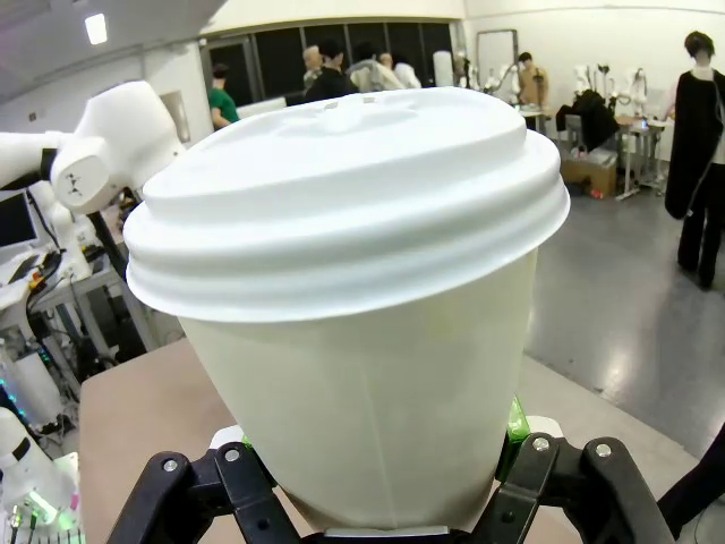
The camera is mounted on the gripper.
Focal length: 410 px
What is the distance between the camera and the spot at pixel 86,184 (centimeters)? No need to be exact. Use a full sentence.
In camera coordinates, the spot at pixel 86,184 has a depth of 37 centimeters.
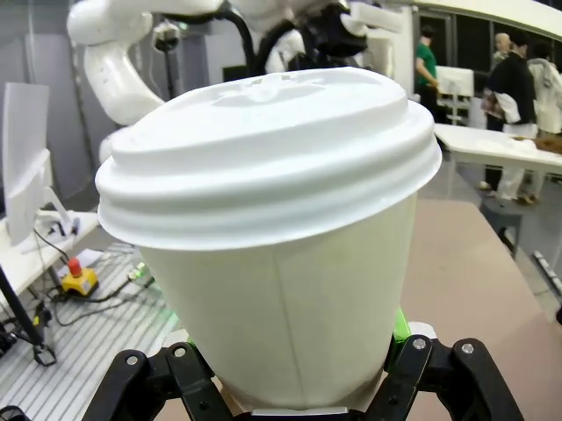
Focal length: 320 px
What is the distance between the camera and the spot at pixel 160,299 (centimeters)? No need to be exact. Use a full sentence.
In camera coordinates, the spot at pixel 160,299 has a depth of 73 centimeters.
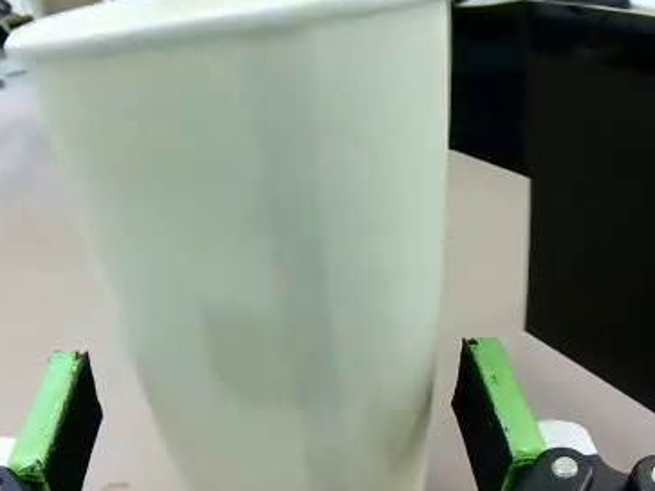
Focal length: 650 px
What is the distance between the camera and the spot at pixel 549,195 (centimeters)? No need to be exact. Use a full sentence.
In camera coordinates, the spot at pixel 549,195 has a depth of 24 centimeters.
